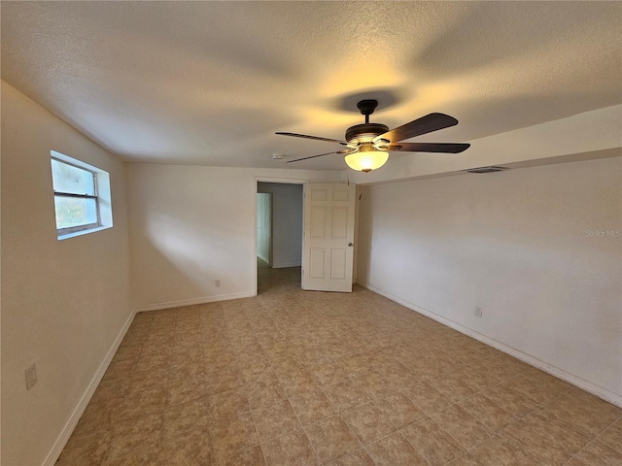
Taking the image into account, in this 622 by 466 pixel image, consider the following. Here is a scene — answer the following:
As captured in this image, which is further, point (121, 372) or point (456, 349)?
point (456, 349)

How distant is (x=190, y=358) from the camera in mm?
2621

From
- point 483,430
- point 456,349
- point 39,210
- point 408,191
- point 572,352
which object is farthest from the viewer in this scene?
point 408,191

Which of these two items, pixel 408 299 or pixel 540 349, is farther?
pixel 408 299

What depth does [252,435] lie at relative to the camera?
5.79 feet

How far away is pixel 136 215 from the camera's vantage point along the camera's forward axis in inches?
144

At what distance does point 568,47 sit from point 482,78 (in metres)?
0.32

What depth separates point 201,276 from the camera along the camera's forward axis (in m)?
4.07

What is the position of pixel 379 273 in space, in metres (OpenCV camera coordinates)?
(1.24, 0.73, 4.66)

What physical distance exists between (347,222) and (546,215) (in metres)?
2.68

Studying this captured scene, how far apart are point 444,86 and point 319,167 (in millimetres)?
2877

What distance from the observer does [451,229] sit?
339 centimetres

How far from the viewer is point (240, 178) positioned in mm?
4148

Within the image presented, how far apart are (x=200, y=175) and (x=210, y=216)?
2.13 ft

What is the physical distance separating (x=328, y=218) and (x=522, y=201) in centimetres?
270

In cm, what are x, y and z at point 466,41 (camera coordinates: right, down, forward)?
(62, -77, 103)

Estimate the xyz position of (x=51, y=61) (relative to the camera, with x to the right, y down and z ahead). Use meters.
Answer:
(-1.15, -0.76, 1.14)

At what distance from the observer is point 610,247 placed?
7.00 ft

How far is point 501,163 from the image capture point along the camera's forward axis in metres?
2.36

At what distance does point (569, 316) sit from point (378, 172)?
104 inches

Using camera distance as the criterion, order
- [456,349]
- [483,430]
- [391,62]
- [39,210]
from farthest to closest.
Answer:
[456,349] > [483,430] > [39,210] > [391,62]

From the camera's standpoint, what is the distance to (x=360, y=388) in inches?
87.7
